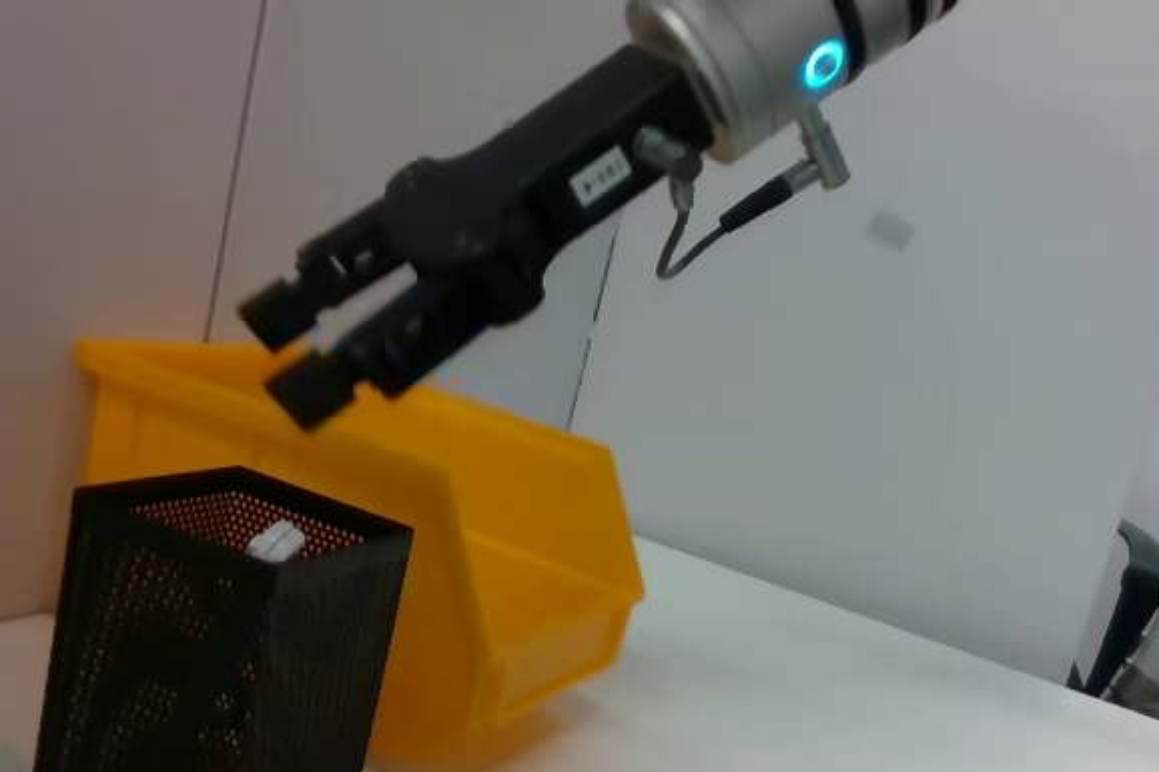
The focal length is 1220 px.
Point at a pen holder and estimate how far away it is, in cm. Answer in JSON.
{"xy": [215, 672], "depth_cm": 34.2}
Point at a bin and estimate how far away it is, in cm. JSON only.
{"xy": [524, 580], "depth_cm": 57.0}
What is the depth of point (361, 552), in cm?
36.7
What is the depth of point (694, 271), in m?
0.91
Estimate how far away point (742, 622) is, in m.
0.77
